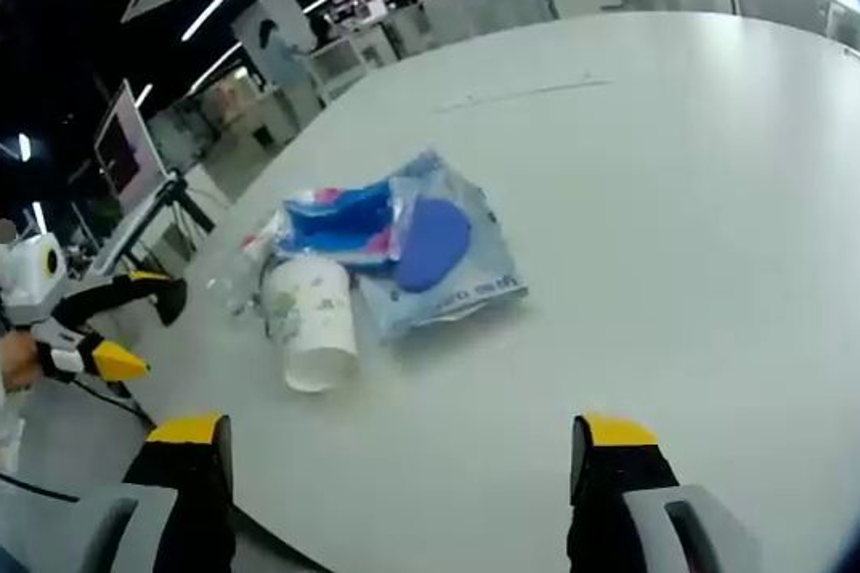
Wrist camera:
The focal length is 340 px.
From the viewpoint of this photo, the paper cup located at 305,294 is 22.9 centimeters away.
